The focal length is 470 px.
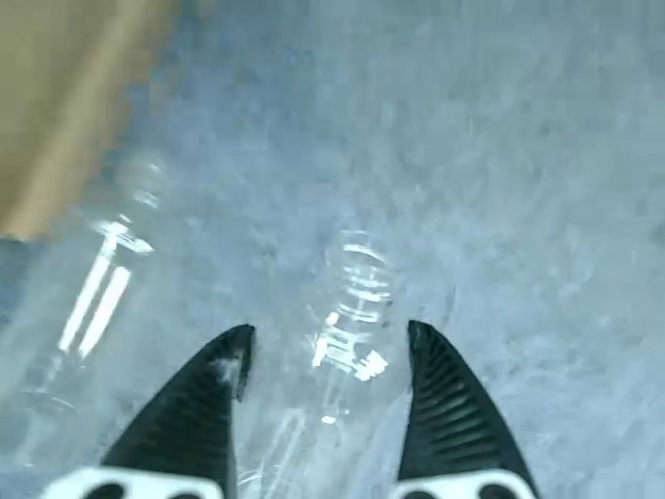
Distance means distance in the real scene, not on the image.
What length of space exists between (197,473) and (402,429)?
0.151 meters

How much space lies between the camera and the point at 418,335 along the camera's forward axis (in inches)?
4.66

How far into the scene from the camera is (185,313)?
189 millimetres

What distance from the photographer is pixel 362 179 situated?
0.611 ft

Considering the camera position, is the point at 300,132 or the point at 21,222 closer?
the point at 21,222

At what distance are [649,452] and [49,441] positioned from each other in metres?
0.281

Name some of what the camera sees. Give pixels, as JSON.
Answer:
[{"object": "clear bottle", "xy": [360, 276]}]

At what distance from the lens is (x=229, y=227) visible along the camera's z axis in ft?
0.602

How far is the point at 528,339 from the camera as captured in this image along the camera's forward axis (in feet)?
0.698

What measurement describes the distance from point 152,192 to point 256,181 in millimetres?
39

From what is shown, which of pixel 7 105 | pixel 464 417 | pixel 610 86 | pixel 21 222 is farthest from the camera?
pixel 610 86

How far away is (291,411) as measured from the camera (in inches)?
8.08

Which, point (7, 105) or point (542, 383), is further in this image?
point (542, 383)

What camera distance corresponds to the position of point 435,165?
0.189 m

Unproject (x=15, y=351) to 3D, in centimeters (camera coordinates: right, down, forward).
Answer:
(-12.9, 4.0, 18.3)

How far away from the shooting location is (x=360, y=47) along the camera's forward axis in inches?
6.87

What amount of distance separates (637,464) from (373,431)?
14.1 centimetres

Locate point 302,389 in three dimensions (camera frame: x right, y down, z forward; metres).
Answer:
(-0.018, 0.060, 0.203)
